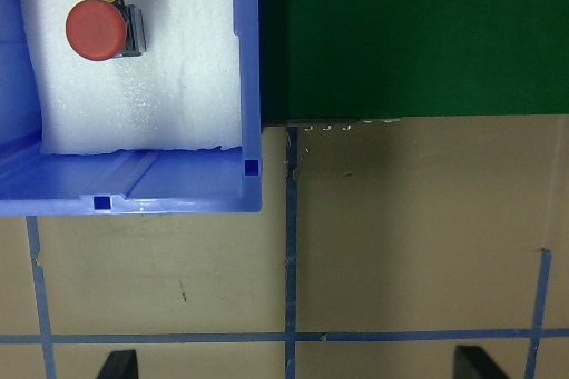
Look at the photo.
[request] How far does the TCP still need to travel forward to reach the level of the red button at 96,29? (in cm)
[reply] Around 18.0 cm to go.
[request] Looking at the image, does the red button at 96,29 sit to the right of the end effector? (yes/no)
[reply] no
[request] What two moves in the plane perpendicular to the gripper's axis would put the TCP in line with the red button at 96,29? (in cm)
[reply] Go 11.2 cm to the left and 13.0 cm up.
